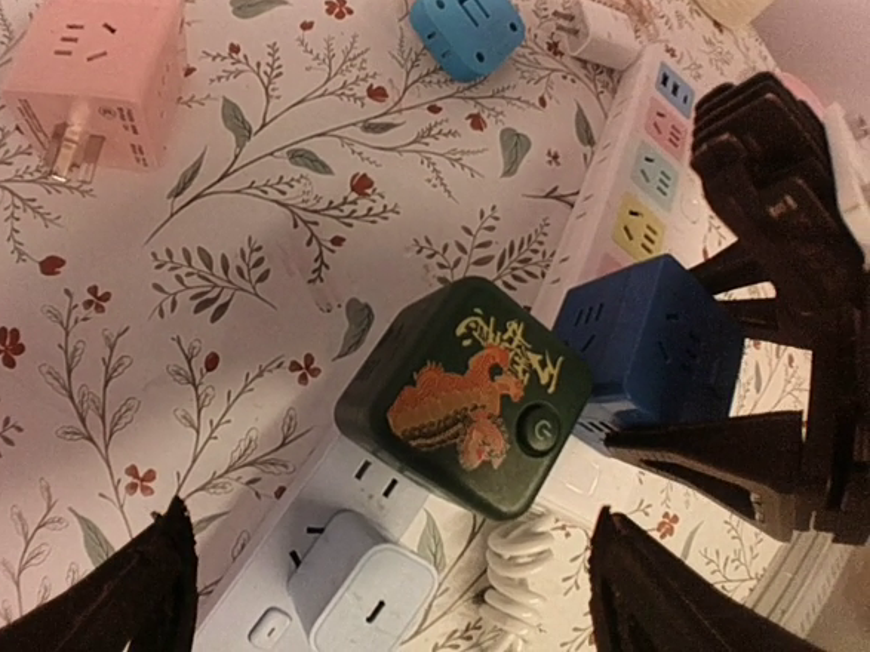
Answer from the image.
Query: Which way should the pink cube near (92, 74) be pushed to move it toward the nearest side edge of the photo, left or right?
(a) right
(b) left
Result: (b)
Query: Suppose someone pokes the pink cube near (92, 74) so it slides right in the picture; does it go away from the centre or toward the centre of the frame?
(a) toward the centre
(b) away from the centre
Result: (a)
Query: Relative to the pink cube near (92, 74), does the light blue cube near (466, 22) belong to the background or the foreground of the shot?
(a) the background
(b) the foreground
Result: (a)
